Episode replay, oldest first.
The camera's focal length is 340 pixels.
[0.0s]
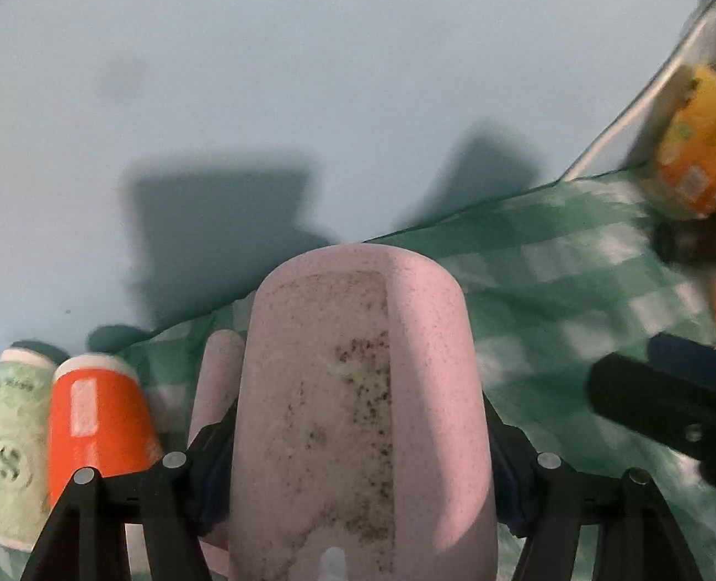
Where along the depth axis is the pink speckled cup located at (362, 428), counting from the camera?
Roughly 0.063 m
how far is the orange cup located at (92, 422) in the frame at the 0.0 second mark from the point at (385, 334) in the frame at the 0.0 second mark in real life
Roughly 0.146 m
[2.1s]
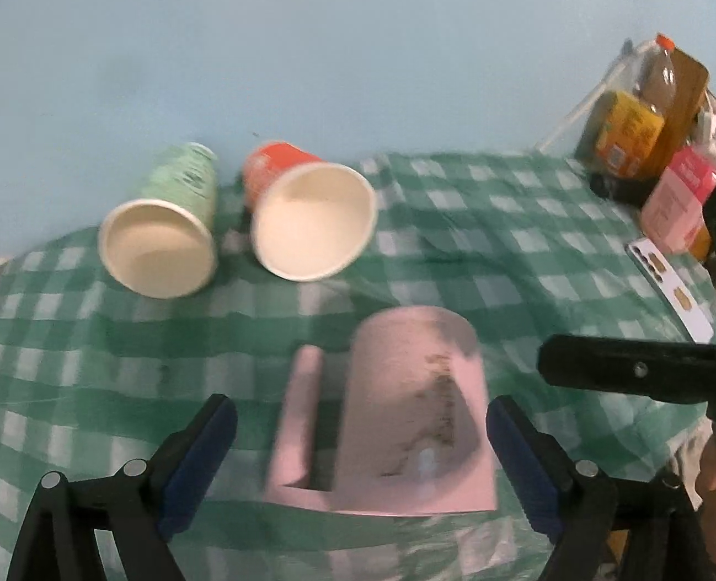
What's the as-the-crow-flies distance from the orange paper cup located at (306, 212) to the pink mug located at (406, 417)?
Roughly 0.190 m
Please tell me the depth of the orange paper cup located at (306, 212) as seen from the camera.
Roughly 0.266 m
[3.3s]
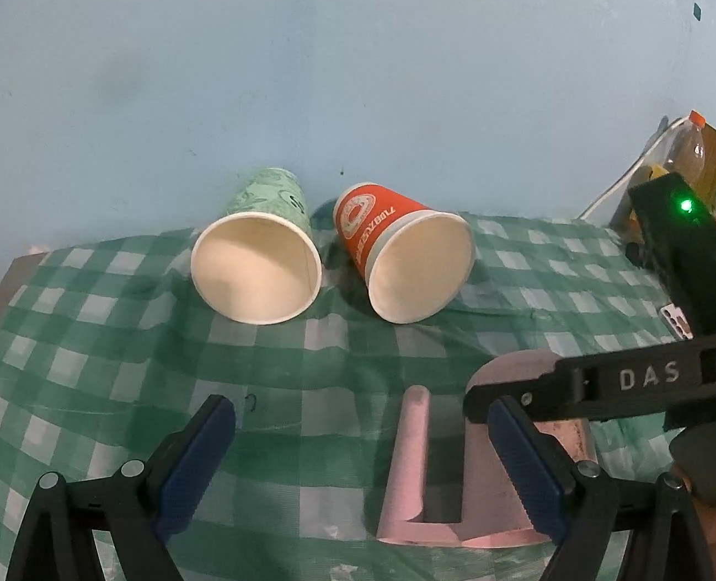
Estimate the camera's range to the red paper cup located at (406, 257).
Roughly 0.277 m
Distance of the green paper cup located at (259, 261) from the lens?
Roughly 0.248 m
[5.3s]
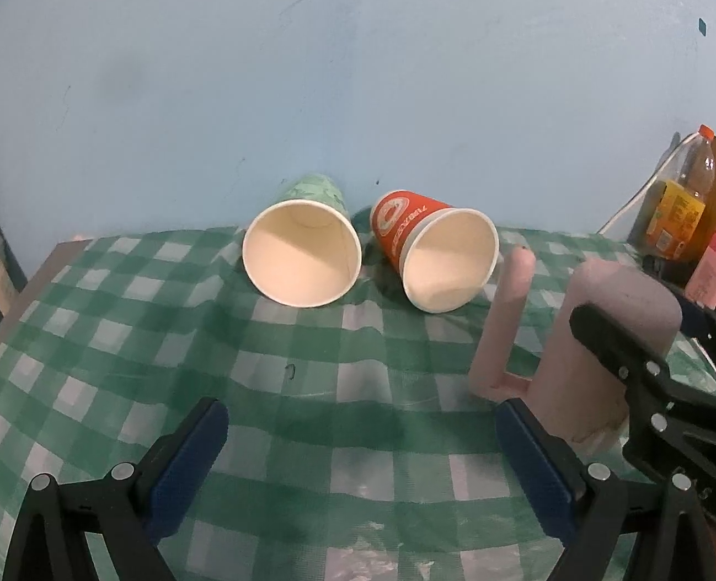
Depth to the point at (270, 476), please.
Roughly 0.157 m
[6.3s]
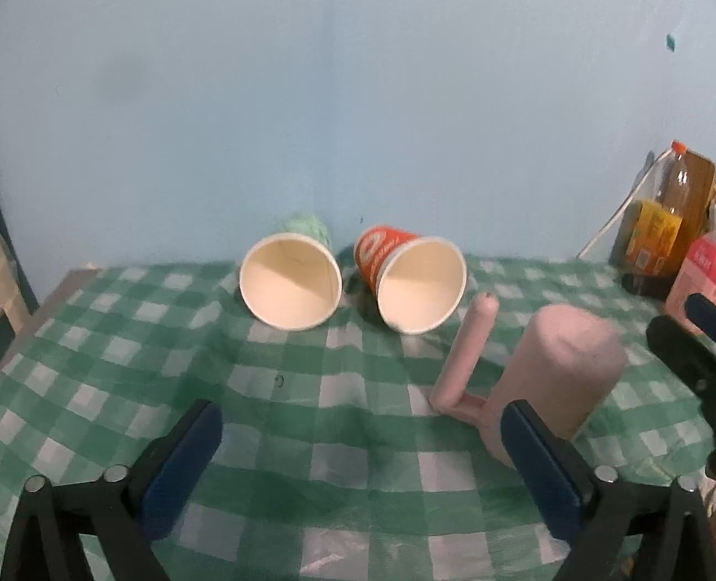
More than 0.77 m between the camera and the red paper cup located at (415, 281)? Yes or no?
No
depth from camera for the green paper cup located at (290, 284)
Roughly 0.320 m
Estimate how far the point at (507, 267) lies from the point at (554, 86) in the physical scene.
Roughly 0.268 m
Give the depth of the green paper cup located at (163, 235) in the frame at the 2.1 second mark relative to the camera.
Roughly 0.232 m
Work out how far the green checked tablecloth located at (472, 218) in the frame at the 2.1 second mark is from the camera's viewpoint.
Roughly 0.310 m
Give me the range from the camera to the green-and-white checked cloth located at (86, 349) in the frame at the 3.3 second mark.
Roughly 0.193 m
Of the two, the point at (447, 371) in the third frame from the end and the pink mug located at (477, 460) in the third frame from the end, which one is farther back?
The point at (447, 371) in the third frame from the end
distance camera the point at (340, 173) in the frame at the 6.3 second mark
Roughly 0.374 m
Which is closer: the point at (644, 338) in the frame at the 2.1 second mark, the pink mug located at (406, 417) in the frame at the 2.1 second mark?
The pink mug located at (406, 417) in the frame at the 2.1 second mark
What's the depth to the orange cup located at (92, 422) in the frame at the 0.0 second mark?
Roughly 0.113 m
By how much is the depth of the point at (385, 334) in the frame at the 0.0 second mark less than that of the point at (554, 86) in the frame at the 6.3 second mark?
0.259 m
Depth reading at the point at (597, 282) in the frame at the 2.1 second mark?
Roughly 0.271 m
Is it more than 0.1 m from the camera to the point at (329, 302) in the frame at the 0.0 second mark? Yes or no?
No
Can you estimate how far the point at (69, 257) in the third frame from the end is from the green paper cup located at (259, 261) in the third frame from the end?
Roughly 0.231 m
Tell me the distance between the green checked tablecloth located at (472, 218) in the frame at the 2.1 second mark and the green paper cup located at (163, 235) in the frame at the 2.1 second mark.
Roughly 0.275 m
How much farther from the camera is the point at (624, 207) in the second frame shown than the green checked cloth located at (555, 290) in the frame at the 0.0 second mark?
0.168 m
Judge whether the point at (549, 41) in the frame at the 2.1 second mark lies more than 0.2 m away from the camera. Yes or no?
Yes
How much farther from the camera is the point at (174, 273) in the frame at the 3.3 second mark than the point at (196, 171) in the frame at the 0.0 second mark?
0.132 m
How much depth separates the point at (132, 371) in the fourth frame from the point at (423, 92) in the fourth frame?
Roughly 0.105 m
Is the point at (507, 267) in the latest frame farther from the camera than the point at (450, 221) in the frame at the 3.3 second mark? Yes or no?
Yes
